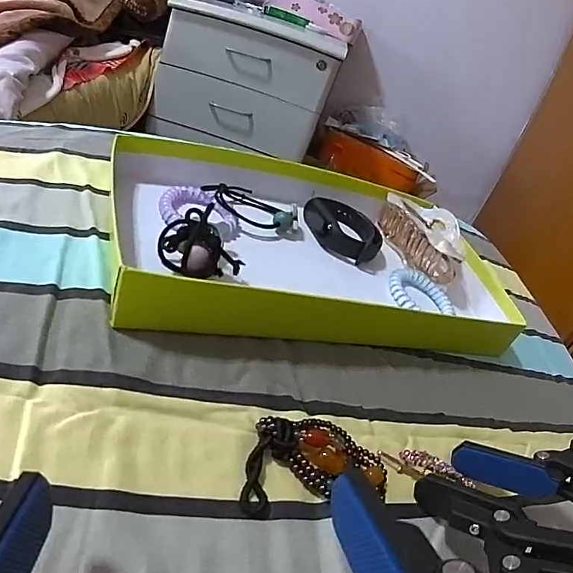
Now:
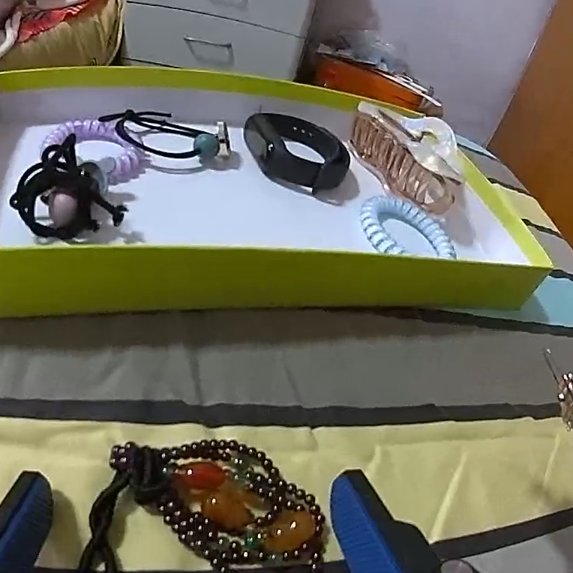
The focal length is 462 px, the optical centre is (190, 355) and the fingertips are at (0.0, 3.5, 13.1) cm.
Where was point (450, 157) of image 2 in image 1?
[454, 241]
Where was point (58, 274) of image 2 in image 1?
[209, 302]
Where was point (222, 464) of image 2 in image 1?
[326, 433]
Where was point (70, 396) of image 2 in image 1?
[218, 387]
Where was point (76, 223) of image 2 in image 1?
[207, 269]
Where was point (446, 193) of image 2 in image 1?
[449, 269]
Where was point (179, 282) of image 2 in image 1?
[282, 318]
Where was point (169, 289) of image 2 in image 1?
[275, 322]
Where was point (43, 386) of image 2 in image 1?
[198, 380]
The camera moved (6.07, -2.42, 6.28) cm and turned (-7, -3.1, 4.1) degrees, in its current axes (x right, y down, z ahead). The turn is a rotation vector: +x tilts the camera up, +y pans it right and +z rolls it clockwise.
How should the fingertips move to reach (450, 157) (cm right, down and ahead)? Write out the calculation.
Match in image 1: (454, 241)
Lens distortion: too large to triangulate
Depth ≈ 21.4 cm
Right of the camera ≈ 14.8 cm
Down from the camera ≈ -11.3 cm
From the fingertips = (right, down, depth) - fingertips = (14.8, -11.3, 21.4) - (0.0, 3.5, 13.1) = (14.8, -14.8, 8.3) cm
Between the fingers? no
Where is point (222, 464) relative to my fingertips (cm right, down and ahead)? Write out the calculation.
Match in image 1: (326, 433)
Lens distortion: small
Corrected for the turn = (326, 433) rotated by (7, 3.1, -4.1) degrees = (355, 366)
Shift in x = 355 - 222 = 133 px
Pixels from centre = 355 - 190 = 165 px
Depth = (focal length · move right - pixels from centre · move ahead) / shift = (462 · 6.07 - 165 · 6.28) / 133 = (2804.34 - 1036.2) / 133 = 1768.14 / 133 = 13.3 cm
Right of the camera = (x - centre x) · depth / focal length = (222 - 190) · 13.3 / 462 = 0.9 cm
Down from the camera = (y - centre y) · depth / focal length = (464 - 355) · 13.3 / 462 = 3.1 cm
From the fingertips = (right, down, depth) - fingertips = (0.9, 3.1, 13.3) - (0.0, 3.5, 13.1) = (0.9, -0.4, 0.2) cm
Between the fingers? yes
